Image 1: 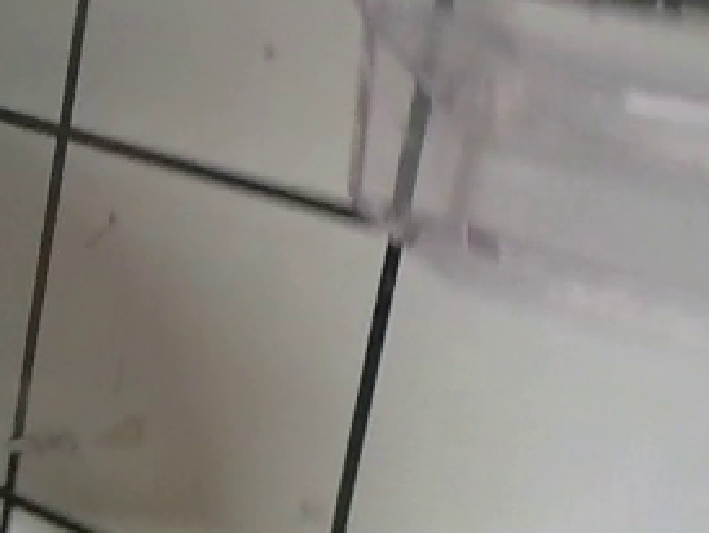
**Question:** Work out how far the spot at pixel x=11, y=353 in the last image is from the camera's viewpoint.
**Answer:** Estimated at 29.0 cm.

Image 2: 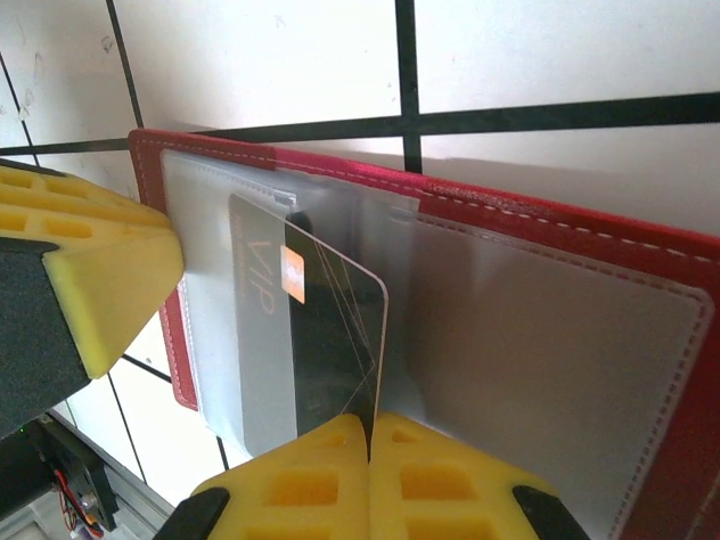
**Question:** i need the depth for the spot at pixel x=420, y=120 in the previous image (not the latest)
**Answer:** It's about 22.1 cm away.

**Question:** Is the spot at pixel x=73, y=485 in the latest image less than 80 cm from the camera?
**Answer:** Yes

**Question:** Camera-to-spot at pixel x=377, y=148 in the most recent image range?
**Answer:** 9.3 cm, roughly.

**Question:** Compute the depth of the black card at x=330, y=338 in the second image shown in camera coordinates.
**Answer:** About 9.3 cm.

